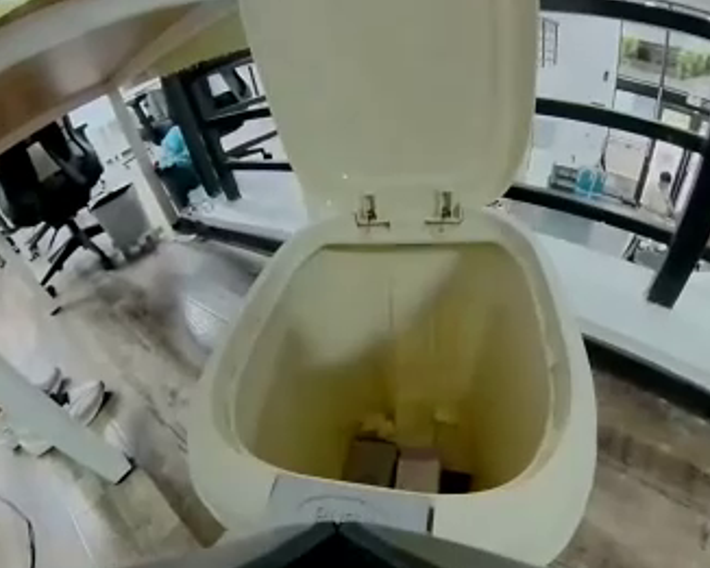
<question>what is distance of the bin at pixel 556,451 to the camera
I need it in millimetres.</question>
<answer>119 mm.</answer>
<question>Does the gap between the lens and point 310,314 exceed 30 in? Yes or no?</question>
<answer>No.</answer>
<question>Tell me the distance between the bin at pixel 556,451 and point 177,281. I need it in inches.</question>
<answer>48 in.</answer>
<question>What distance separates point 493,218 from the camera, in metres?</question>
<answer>0.27 m.</answer>
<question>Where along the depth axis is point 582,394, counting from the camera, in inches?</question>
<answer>5 in.</answer>
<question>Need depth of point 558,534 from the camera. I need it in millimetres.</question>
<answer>104 mm.</answer>
